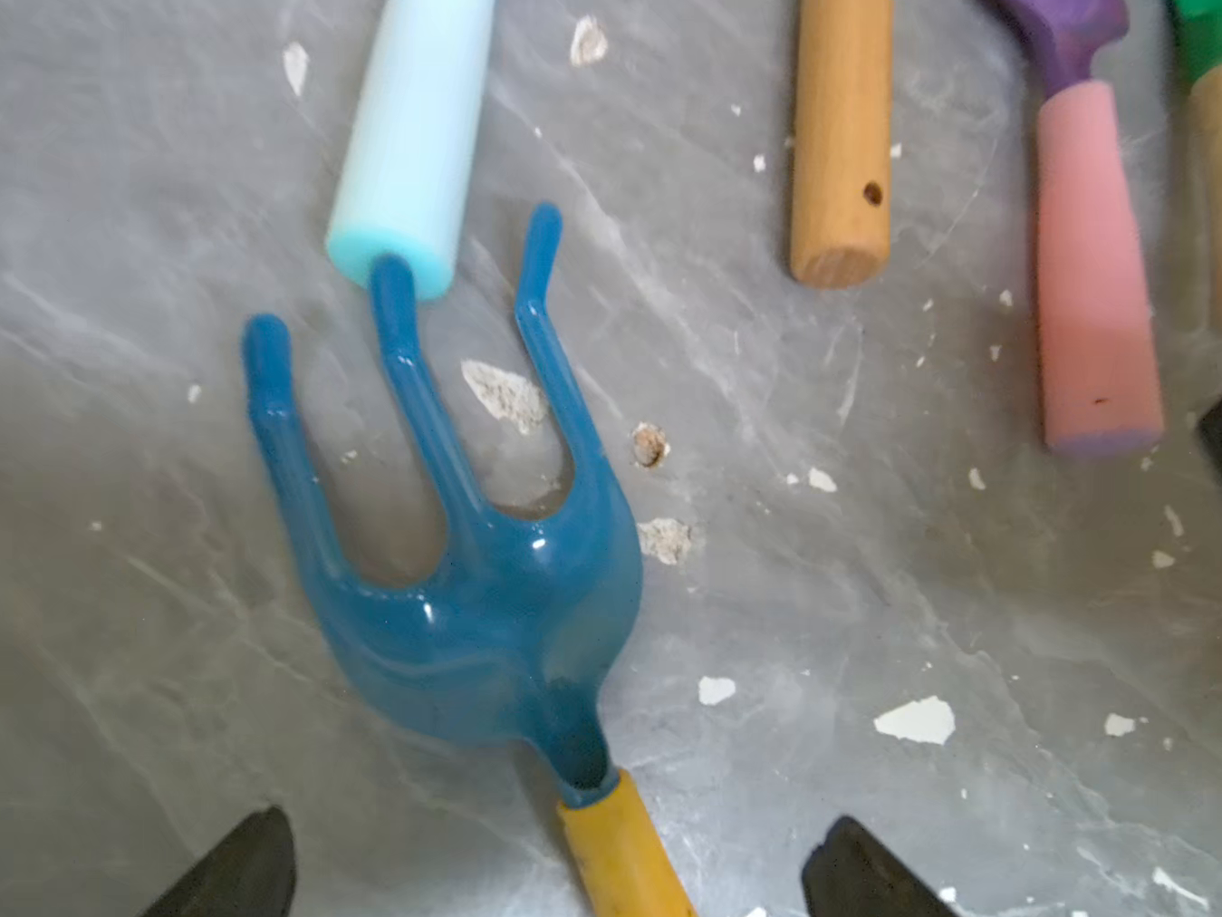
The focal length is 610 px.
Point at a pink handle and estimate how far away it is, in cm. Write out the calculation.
Position in the image: (1093, 305)
Edge pixels: (1081, 83), (1105, 455)
Size in pixels = sqrt((1105 - 1081)**2 + (455 - 83)**2) = 373 px
Physical size ~ 10.4 cm
Distance from the camera = focal length * physical size / size in pixels = 610 * 10.4 / 373 = 17.0 cm
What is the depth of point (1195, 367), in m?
0.209
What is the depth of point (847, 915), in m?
0.085
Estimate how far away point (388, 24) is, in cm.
12.3
